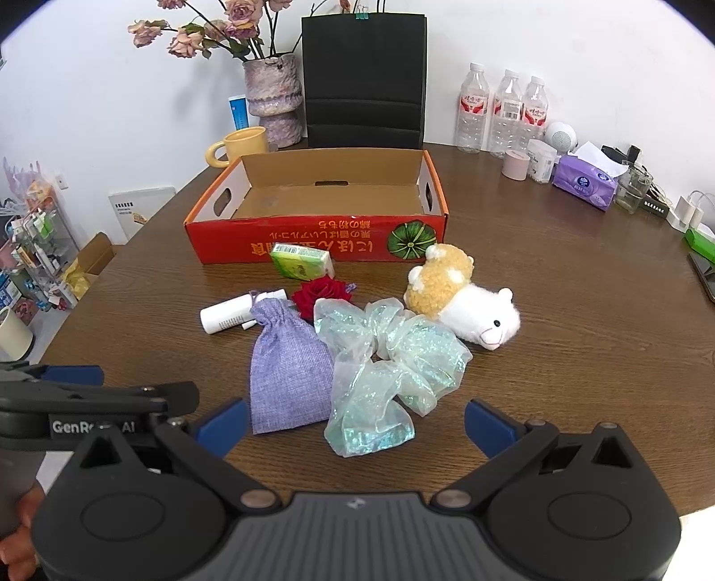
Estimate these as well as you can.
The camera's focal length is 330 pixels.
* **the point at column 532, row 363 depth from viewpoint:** 0.31 meters
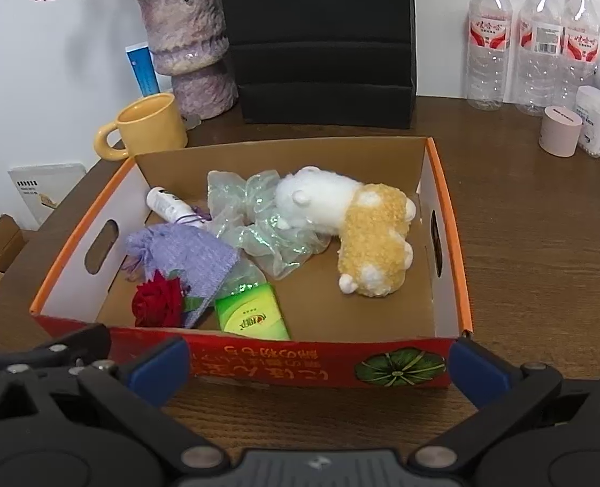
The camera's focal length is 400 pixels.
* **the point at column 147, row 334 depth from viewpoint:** 0.25 meters
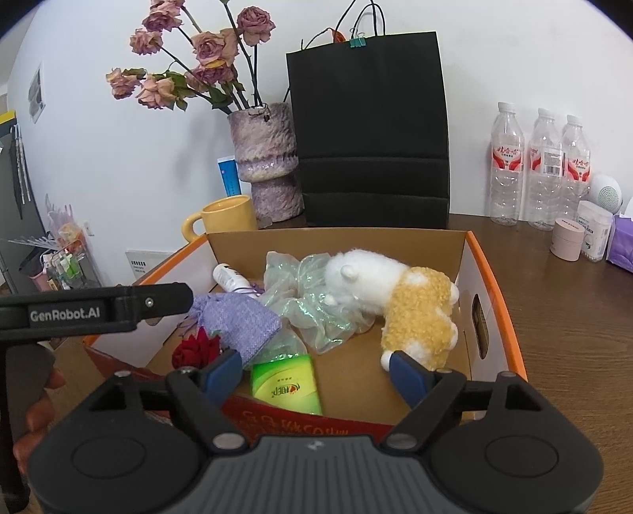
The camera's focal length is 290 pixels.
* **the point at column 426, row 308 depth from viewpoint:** 0.21 meters
